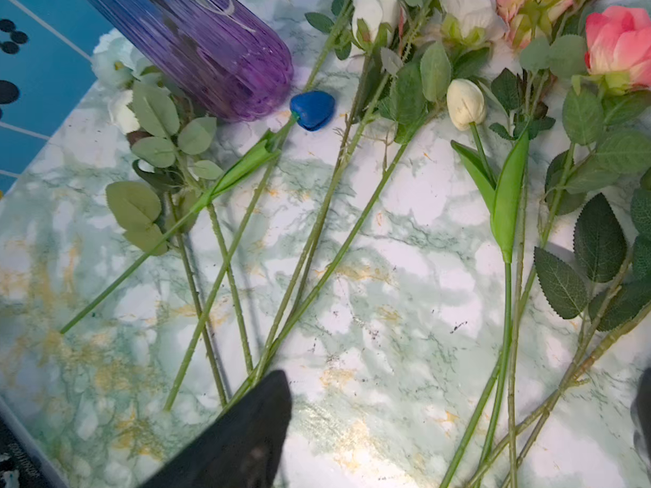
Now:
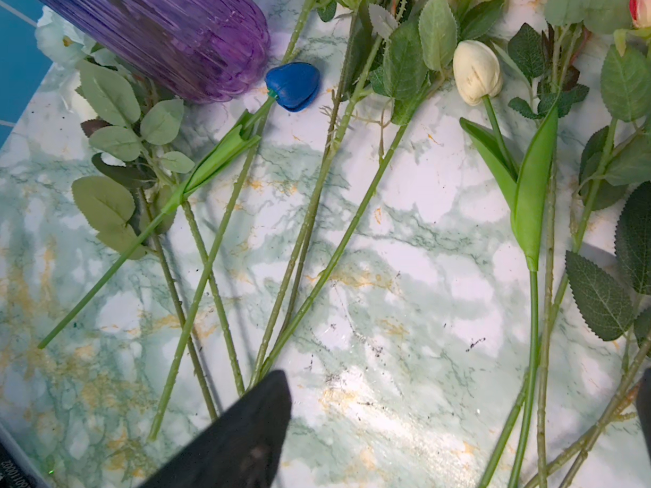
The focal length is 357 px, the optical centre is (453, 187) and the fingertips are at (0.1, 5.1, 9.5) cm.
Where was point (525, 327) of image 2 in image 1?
[500, 311]
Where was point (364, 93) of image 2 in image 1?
[373, 117]
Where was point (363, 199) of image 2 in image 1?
[367, 205]
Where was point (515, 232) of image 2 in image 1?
[494, 232]
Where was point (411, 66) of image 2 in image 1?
[412, 97]
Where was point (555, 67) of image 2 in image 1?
[527, 102]
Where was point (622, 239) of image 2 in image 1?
[579, 237]
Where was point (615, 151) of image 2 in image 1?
[573, 168]
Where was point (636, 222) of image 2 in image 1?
[590, 224]
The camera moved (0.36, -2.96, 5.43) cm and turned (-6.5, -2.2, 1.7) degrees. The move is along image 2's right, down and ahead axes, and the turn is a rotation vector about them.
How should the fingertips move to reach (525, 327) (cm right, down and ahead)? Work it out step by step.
In image 1: (500, 311)
Lens distortion: small
Without the rotation = (500, 311) rotated by (6.5, 2.2, -1.7) degrees = (515, 266)
Parallax in y = 266 − 327 = -61 px
Pixels from centre = 266 − 187 = 79 px
Depth = (focal length × move down − pixels from centre × move ahead) ÷ parallax = (357 × (-2.96) − 79 × 5.43) ÷ (-61) = (-1056.72 − 428.97) ÷ (-61) = -1485.69 ÷ (-61) = 24.4 cm
Right of the camera ≈ 4.9 cm
Down from the camera ≈ 8.9 cm
Offset = (right, down, depth) − fingertips = (4.9, 8.9, 24.4) − (0.1, 5.1, 9.5) = (4.8, 3.8, 14.9) cm
Would the fingertips close on that exact spot? no
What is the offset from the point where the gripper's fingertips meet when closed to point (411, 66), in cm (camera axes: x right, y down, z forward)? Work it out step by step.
In image 1: (412, 97)
Lens distortion: small
Without the rotation = (412, 97) rotated by (6.5, 2.2, -1.7) degrees = (421, 54)
Parallax in y = 54 − 66 = -12 px
Pixels from centre = 54 − 187 = -133 px
Depth = (focal length × move down − pixels from centre × move ahead) ÷ parallax = (357 × (-2.96) − (-133) × 5.43) ÷ (-12) = (-1056.72 − (-722.19)) ÷ (-12) = -334.53 ÷ (-12) = 27.9 cm
Right of the camera ≈ -3.3 cm
Down from the camera ≈ -8.9 cm
Offset = (right, down, depth) − fingertips = (-3.3, -8.9, 27.9) − (0.1, 5.1, 9.5) = (-3.4, -14.0, 18.4) cm
Would the fingertips close on that exact spot? no
